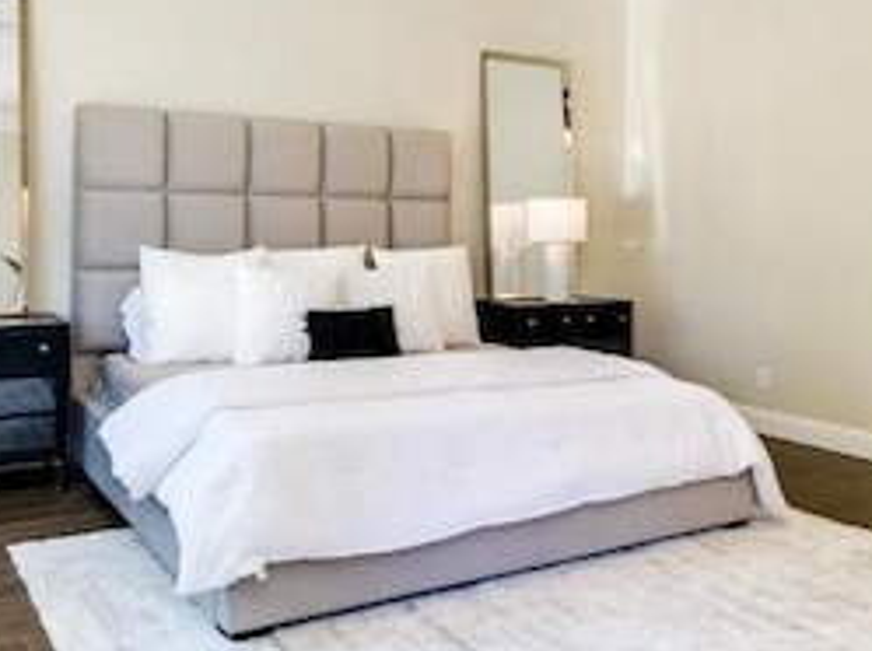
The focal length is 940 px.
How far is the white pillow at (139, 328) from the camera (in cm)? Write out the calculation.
Edge pixels: (134, 283), (149, 362)
Actual size ~ 37.9 cm
Apparent size = sqrt((149 - 134)**2 + (362 - 283)**2) = 80 px
Distance = focal length * actual size / apparent size = 940 * 37.9 / 80 = 445.3 cm
